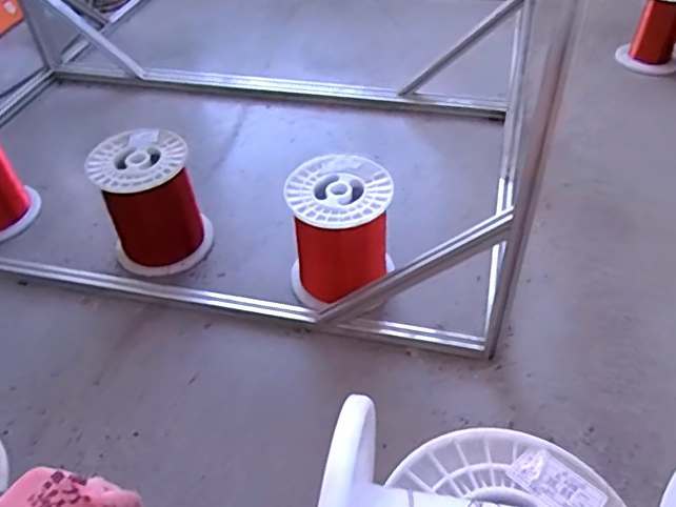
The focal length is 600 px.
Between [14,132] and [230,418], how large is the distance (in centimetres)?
134.1

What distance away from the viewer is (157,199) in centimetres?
116.9

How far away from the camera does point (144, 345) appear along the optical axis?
1.140m

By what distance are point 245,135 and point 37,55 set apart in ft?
2.719

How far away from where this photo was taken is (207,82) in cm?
177.9

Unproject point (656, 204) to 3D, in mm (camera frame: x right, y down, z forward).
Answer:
(730, -112, 1363)

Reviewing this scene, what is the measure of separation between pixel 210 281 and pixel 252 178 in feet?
1.247

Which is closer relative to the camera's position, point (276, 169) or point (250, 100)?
point (276, 169)

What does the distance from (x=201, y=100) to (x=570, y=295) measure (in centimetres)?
119.5

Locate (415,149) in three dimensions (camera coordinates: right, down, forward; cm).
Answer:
(20.5, -27.5, 157.7)

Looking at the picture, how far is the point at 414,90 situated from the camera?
1.632 meters

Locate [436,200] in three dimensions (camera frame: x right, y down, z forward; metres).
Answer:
(0.231, -0.125, 1.400)

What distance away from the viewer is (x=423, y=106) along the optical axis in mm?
1658

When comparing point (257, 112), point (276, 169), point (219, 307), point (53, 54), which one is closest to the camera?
point (219, 307)

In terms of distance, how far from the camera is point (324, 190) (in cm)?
108.6

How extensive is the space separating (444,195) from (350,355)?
1.687 ft

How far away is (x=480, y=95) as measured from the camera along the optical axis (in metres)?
1.613

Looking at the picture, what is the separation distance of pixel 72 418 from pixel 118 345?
0.516 feet

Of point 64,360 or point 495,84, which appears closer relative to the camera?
point 64,360

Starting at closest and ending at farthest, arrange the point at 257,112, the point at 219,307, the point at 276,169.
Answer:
the point at 219,307
the point at 276,169
the point at 257,112

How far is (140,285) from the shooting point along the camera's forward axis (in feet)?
4.024

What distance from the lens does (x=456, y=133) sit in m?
1.625

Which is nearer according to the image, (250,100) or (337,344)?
(337,344)
